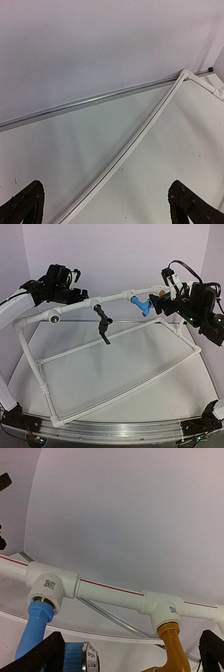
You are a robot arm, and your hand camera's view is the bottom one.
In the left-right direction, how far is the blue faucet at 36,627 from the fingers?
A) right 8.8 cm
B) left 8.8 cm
B) left 8.8 cm
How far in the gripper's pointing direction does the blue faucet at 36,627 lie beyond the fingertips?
1.7 cm.
